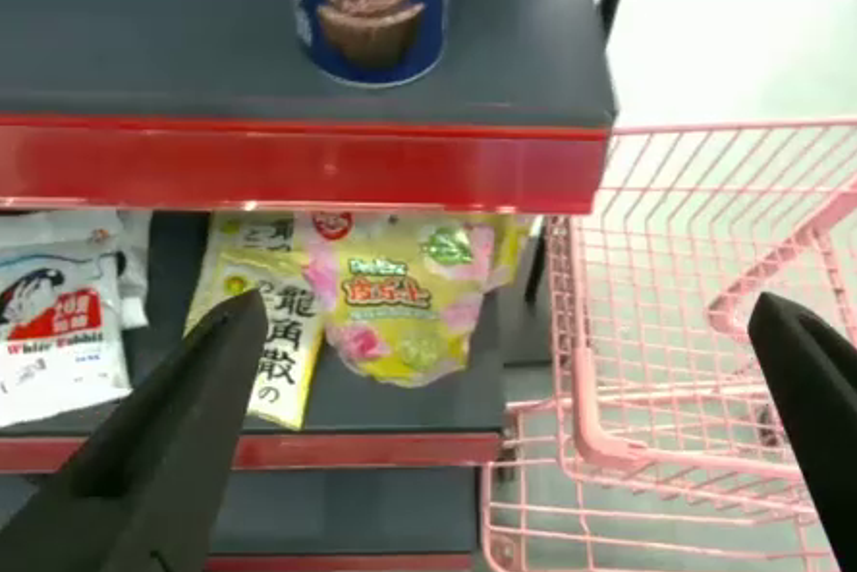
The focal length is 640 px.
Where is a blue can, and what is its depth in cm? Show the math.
Location: (371, 28)
Edge pixels: (300, 36), (444, 36)
Span in pixels = 444 − 300 = 144 px
True span ≈ 5.9 cm
Distance = focal length × true span ÷ span in pixels = 640 × 5.9 ÷ 144 = 26.2 cm
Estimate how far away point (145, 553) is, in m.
0.075
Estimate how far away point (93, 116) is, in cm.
26.1
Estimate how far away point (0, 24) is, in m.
0.279
